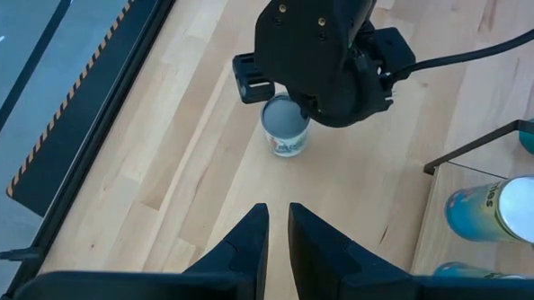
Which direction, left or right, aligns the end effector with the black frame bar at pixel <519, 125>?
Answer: For the black frame bar at pixel <519, 125>, it's right.
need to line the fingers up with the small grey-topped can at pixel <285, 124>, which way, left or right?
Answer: Right, that's it.
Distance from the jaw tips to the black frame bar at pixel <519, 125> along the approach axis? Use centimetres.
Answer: Looks like 16.7 centimetres.
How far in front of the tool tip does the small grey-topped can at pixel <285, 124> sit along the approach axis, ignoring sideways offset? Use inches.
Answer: That'd be 10.6 inches.
